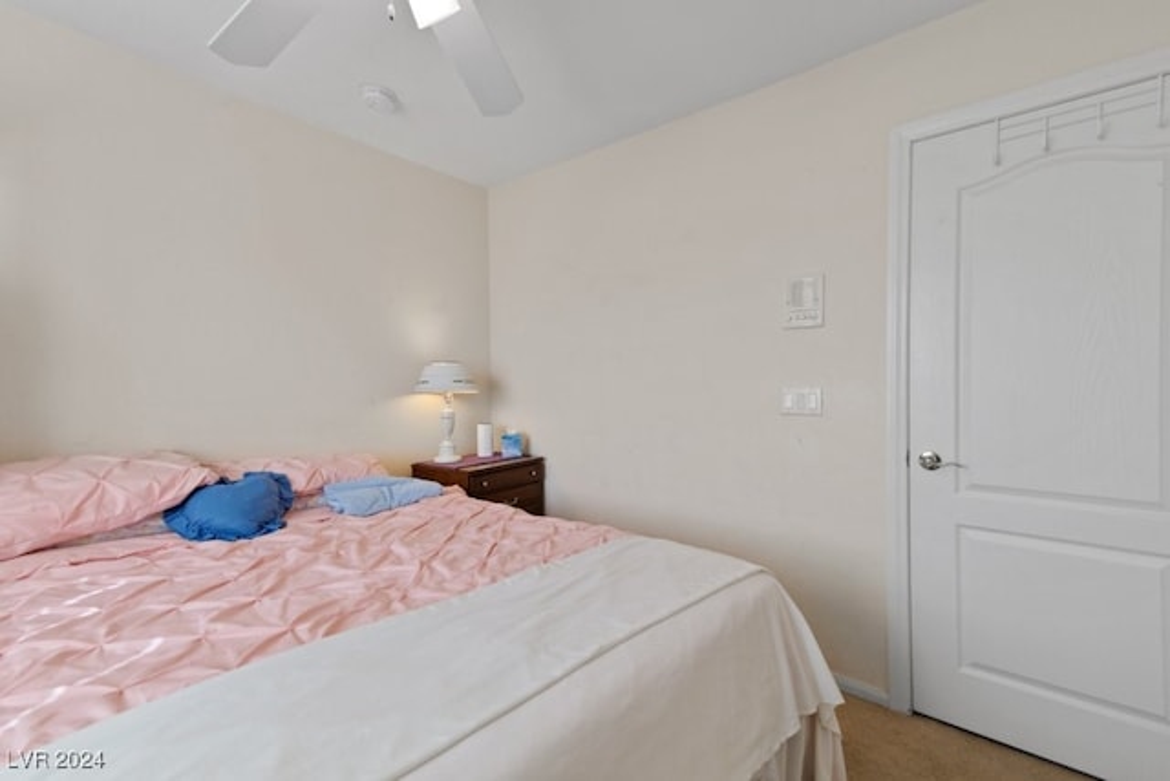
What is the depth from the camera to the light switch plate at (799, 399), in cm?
221.5
